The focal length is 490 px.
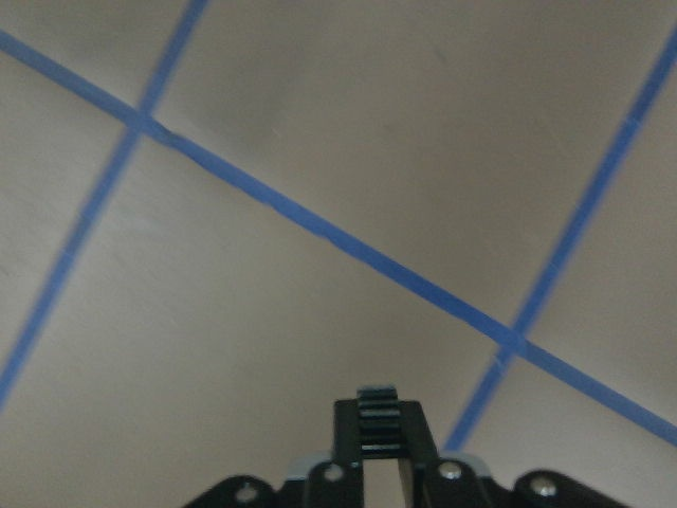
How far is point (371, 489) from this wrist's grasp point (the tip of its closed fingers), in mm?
144

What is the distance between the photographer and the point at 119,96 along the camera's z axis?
0.912 ft

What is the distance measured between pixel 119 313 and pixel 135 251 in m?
0.04

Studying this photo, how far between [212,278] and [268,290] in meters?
0.03

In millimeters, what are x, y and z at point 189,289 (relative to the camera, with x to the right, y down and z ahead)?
(-86, 20, 280)

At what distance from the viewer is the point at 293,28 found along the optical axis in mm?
274

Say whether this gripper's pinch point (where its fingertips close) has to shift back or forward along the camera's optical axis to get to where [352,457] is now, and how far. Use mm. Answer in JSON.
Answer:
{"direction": "back", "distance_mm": 38}

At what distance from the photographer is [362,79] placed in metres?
0.27

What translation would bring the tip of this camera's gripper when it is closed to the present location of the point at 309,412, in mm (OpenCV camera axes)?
(-30, 32, 120)

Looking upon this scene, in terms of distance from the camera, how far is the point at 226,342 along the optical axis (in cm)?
28.0

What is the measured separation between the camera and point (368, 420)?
0.14 m

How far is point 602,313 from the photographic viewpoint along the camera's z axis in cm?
27.4

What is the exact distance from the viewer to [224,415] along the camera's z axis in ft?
0.93

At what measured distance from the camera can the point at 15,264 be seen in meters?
0.28

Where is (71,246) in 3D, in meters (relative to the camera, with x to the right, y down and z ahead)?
(-0.154, -0.005, 0.281)

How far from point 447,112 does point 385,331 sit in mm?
127

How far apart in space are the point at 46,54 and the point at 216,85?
100 millimetres

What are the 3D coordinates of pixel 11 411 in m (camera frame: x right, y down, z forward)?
(-0.192, 0.092, 0.285)

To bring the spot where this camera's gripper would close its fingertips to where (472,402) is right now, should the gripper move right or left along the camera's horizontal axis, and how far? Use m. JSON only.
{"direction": "right", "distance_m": 0.063}

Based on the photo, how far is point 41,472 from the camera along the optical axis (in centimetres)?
28.6

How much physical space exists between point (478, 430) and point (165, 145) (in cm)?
23.9
